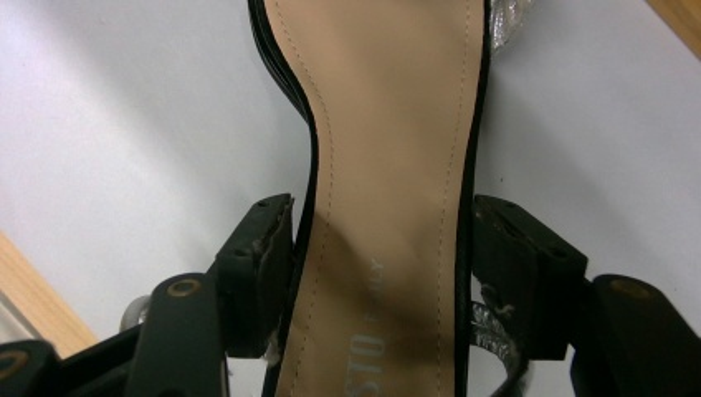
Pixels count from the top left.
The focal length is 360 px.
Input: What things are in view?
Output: A sandal, black gripper fingers, a pale surface, wooden edges
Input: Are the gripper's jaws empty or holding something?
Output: Closed around a sandal
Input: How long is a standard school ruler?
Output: About 30 cm (12 inches)
Input: Estimate the camera's range to the spot at 635,65. Report lengths in centimetres. Answer in a sentence.
Output: Relative to the camera, the spot at 635,65 sits at a depth of 13.4cm.
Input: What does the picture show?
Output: A black robotic gripper holds a sandal with a tan, stitched footbed by its sides, above a pale surface with wooden edges.
